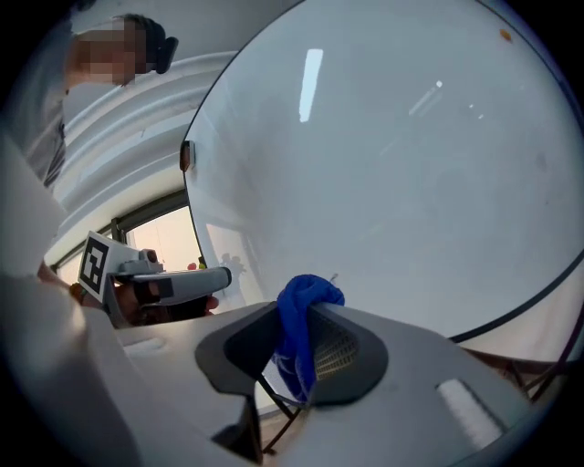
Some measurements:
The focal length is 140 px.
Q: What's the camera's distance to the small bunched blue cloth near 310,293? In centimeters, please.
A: around 10.0 centimeters
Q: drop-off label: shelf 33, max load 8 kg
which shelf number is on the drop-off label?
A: The drop-off label says shelf 33.
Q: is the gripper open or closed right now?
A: Closed on something
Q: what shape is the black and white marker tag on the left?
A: Roughly square
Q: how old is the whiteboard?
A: I can't tell the whiteboard's age from a photo.
